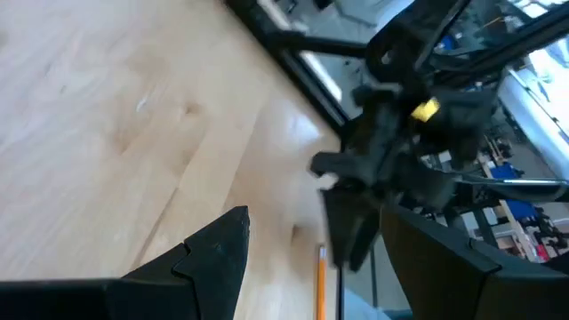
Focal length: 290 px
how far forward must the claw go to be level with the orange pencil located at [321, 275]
about 17.6 cm
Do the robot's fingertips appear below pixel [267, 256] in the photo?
no
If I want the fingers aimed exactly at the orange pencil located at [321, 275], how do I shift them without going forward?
right 3.0 cm and down 18.4 cm
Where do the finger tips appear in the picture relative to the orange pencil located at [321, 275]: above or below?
above
